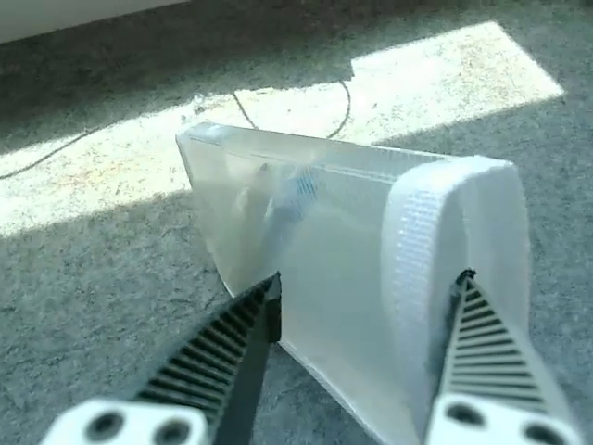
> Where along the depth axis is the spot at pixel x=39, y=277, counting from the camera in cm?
30.2 cm
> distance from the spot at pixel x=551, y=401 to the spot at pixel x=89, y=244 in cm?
31.2 cm
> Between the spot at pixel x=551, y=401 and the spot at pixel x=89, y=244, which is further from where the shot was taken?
The spot at pixel x=89, y=244
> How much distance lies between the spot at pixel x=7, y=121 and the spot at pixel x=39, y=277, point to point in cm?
14.6 cm
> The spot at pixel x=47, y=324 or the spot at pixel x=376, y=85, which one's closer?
The spot at pixel x=47, y=324
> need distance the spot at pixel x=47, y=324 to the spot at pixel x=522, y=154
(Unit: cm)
39.0 cm
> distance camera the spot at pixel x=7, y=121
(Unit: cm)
35.3 cm
